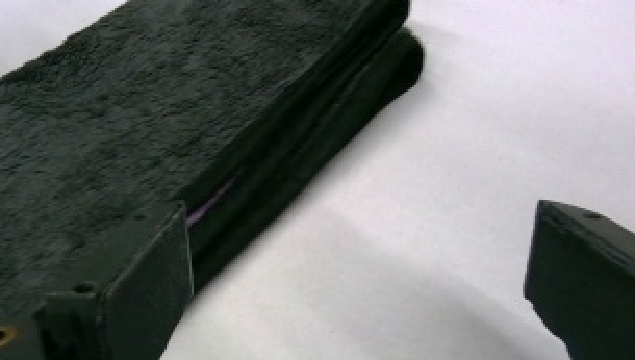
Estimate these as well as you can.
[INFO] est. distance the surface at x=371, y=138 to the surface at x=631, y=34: 0.109 metres.
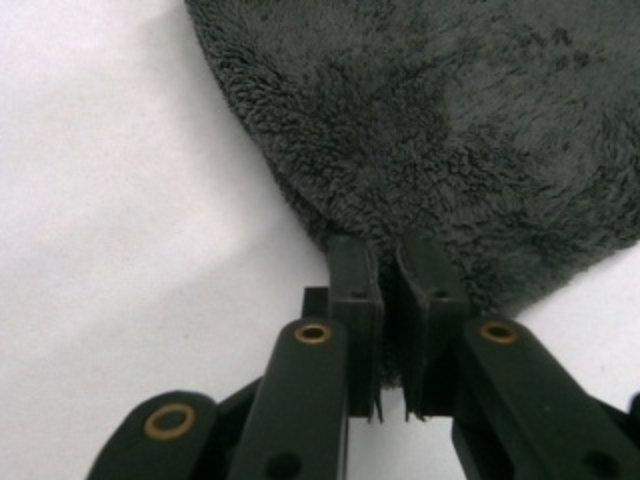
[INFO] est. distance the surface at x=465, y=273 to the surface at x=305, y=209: 0.042 metres.
